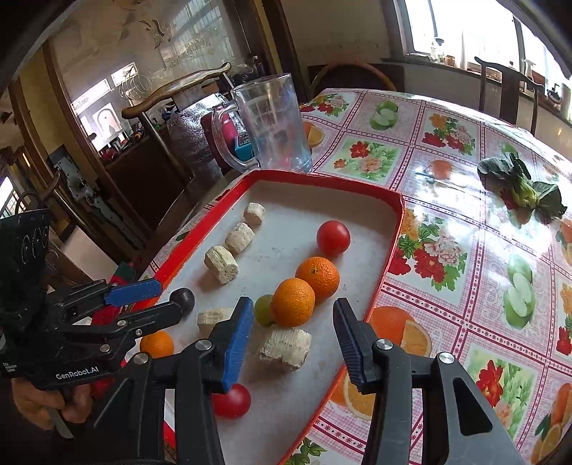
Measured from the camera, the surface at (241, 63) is 1016 mm away.
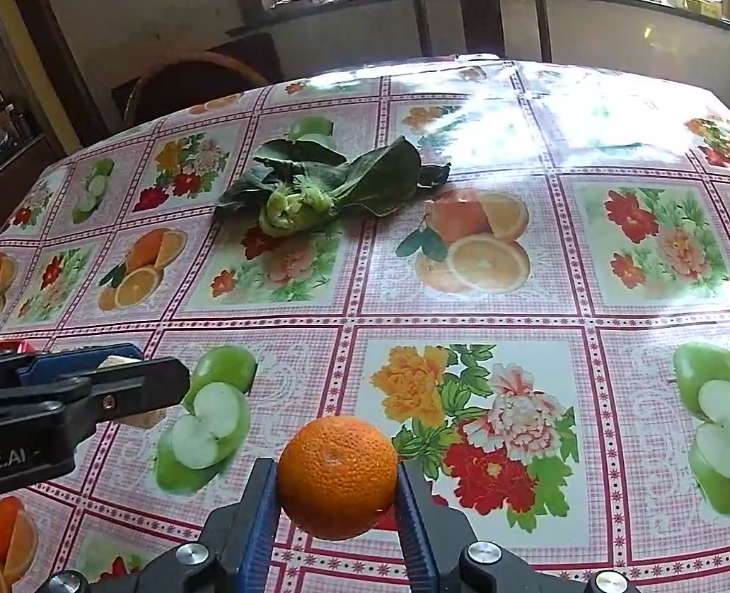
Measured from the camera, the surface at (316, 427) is 114 mm away.
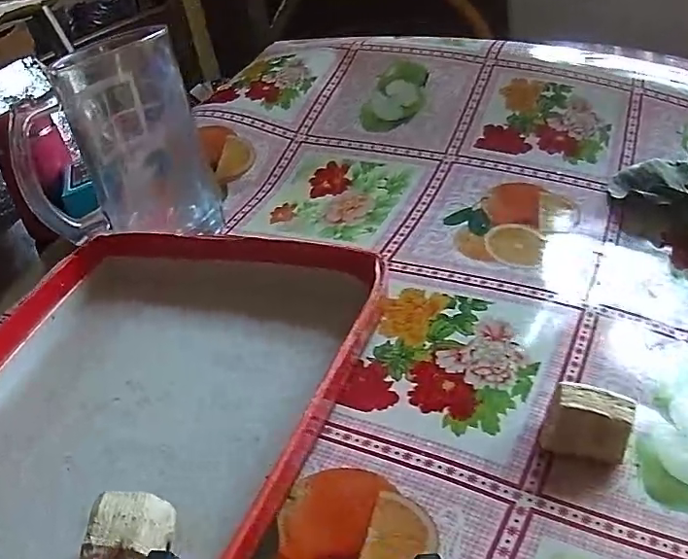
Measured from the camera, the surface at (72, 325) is 344 mm away.
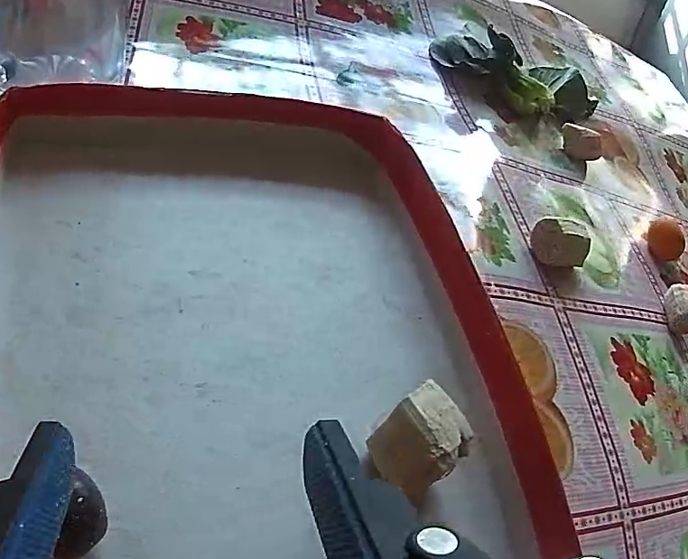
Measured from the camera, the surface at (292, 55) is 377 mm away.
